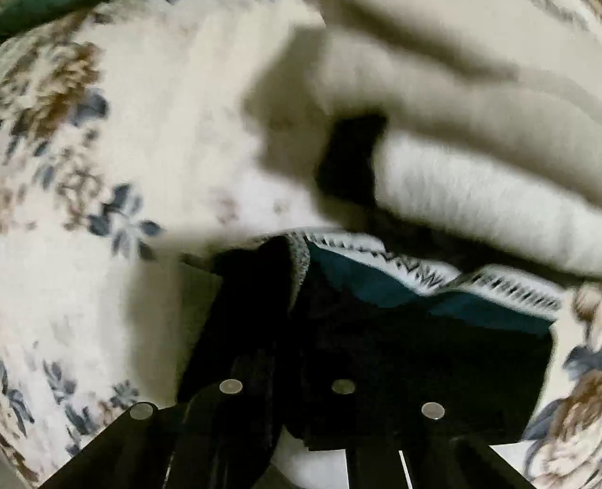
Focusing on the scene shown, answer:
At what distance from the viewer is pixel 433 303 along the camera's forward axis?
0.499ft

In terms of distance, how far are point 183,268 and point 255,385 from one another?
4.60 inches

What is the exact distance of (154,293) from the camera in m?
0.169

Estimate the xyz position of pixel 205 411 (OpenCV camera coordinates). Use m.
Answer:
(-0.024, 0.043, 0.064)

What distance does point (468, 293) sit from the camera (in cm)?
14.5

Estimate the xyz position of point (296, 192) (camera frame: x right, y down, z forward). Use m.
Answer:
(-0.003, -0.033, 0.183)

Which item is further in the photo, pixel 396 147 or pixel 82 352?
pixel 82 352

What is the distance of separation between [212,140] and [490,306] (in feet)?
0.684

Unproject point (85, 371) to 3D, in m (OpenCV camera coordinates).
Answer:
(-0.162, 0.096, 0.161)

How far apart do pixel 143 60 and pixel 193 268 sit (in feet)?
0.663

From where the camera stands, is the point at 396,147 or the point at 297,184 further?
the point at 297,184

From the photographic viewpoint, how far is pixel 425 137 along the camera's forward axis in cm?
10.2

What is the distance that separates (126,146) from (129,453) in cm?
20.5

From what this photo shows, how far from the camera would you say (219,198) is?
0.181 metres

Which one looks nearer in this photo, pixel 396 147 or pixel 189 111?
pixel 396 147

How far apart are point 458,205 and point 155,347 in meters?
0.189

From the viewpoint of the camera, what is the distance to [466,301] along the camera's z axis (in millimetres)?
145

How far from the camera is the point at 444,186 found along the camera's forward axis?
111mm

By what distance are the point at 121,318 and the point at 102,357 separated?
0.124ft

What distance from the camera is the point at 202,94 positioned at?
7.72 inches

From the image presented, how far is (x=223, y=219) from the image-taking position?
17.8cm
